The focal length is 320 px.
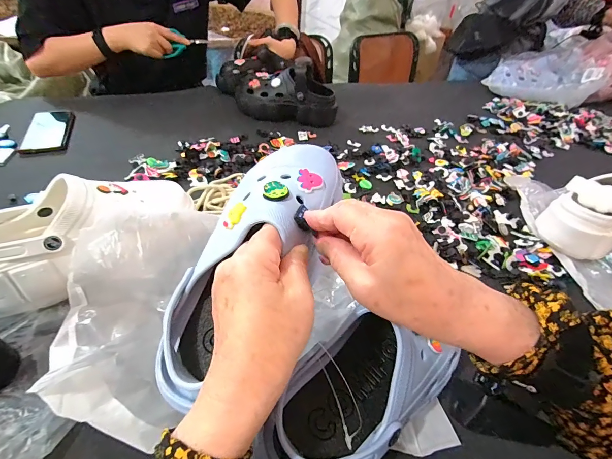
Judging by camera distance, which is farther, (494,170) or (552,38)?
(552,38)

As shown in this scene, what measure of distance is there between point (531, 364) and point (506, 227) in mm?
415

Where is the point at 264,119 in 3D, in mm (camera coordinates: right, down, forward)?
(-100, -266, 761)

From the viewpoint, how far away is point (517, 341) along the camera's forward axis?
20.3cm

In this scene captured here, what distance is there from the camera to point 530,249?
514 millimetres

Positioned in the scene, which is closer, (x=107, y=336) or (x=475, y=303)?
(x=475, y=303)

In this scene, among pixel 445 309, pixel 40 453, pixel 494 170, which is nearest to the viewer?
pixel 445 309

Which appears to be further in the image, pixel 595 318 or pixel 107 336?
pixel 107 336

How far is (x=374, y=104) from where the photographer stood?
863 millimetres

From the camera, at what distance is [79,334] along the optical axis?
31.1 centimetres

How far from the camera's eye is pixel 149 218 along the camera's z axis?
14.50 inches

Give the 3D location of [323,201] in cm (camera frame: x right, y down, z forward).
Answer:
(1.6, -2.5, 28.9)

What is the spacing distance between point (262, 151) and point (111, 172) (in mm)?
279

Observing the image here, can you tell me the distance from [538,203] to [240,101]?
2.187 ft

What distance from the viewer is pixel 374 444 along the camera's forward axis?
0.781ft

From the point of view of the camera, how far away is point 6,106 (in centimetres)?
69.1

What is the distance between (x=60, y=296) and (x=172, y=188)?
18.1 cm

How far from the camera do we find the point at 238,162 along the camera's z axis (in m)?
0.618

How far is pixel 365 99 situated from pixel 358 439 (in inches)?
32.17

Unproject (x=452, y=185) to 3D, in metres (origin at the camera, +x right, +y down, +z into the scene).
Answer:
(0.284, -0.087, 0.616)

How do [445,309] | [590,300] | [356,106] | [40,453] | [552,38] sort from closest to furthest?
[445,309] → [40,453] → [590,300] → [356,106] → [552,38]

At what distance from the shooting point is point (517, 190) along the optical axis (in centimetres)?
58.3

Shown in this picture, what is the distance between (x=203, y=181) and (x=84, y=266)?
10.54 inches
